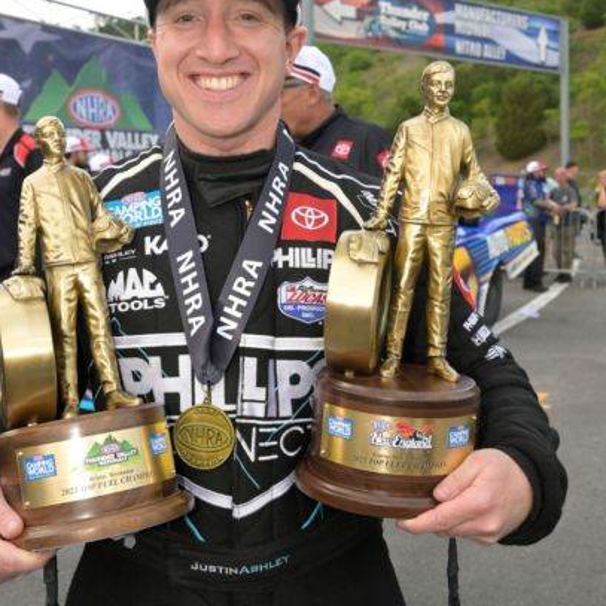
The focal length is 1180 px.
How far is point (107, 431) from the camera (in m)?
1.247
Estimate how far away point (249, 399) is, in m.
1.345
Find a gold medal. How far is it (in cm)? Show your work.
Position in the image: (204, 437)
Endpoints: (207, 392), (207, 468)
Size in pixels = 468 - 392 = 76 px
Real size ≈ 8.6 cm
Distance from the camera = focal length × real size / size in pixels = 1180 × 8.6 / 76 = 133.5 cm
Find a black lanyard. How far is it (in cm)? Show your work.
Position in the image: (241, 273)
Endpoints: (203, 383), (280, 127)
Size in pixels = √((280 - 203)² + (383 - 127)²) = 267 px
Real size ≈ 30.8 cm
Distance from the camera = focal length × real size / size in pixels = 1180 × 30.8 / 267 = 136.1 cm
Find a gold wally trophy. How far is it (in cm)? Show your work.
Position in the image: (372, 303)
Endpoints: (368, 512), (439, 61)
Size in pixels = √((439 - 368)² + (512 - 61)²) = 457 px
Real size ≈ 49.8 cm
Distance from the camera = focal length × real size / size in pixels = 1180 × 49.8 / 457 = 128.6 cm
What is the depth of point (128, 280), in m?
1.396
